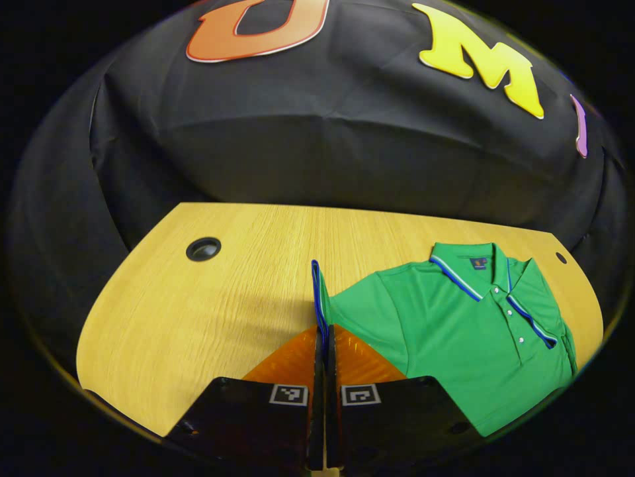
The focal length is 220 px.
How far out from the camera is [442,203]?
0.36m

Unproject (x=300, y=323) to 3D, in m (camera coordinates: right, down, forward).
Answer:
(-0.016, 0.086, 0.175)

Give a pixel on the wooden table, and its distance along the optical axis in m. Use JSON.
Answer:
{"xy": [206, 318], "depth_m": 0.168}

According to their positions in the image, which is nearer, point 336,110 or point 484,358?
point 484,358

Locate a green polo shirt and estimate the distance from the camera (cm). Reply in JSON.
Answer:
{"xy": [464, 331], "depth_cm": 15.8}

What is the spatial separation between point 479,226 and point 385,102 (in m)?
0.34

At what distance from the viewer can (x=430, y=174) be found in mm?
320

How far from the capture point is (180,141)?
0.28 m

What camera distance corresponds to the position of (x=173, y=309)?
17.2cm

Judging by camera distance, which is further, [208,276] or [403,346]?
[208,276]

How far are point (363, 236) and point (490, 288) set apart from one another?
20.3cm

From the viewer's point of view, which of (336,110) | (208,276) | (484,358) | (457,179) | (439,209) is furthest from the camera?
(439,209)

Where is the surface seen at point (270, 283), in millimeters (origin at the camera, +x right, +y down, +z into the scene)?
(-50, 53, 215)

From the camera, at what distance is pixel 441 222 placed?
13.87 inches

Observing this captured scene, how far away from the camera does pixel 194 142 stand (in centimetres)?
29.0

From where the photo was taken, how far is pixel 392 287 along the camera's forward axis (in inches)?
8.50

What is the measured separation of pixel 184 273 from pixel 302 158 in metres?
0.26

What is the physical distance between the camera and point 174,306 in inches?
6.91

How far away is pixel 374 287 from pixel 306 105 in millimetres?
302
